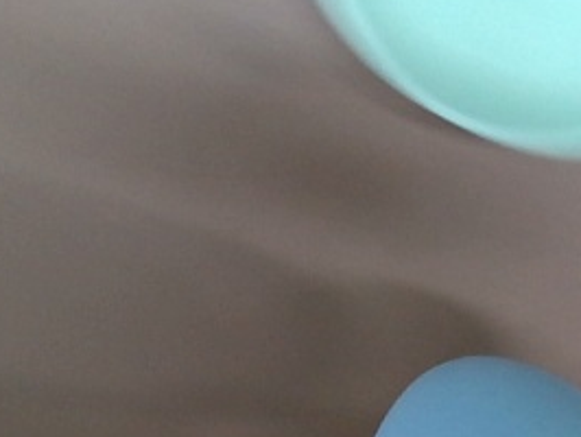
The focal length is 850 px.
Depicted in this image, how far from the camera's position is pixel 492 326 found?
10.95 inches

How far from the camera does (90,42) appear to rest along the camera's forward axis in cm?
26.9

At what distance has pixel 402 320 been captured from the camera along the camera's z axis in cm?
28.0

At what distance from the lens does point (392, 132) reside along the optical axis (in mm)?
267

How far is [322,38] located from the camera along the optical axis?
26.2 centimetres

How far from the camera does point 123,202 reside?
28.0 cm

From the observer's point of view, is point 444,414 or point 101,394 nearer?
point 444,414

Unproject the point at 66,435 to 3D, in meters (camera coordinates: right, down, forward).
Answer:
(-0.078, 0.077, 0.301)

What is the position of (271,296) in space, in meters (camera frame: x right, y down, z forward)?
(-0.006, 0.026, 0.283)

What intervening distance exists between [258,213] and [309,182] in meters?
0.019

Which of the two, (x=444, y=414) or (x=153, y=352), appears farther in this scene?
(x=153, y=352)

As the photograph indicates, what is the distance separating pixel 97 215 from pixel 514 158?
0.440ft

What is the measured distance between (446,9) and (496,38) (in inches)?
0.64

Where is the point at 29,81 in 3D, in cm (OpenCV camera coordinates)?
(-7.8, -4.0, 27.4)

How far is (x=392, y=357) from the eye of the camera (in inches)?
11.17

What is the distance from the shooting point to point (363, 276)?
27.8 cm

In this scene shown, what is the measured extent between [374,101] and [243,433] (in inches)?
4.83

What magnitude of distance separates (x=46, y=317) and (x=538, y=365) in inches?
6.55

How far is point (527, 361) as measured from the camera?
0.917 feet

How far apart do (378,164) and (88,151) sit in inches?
3.57
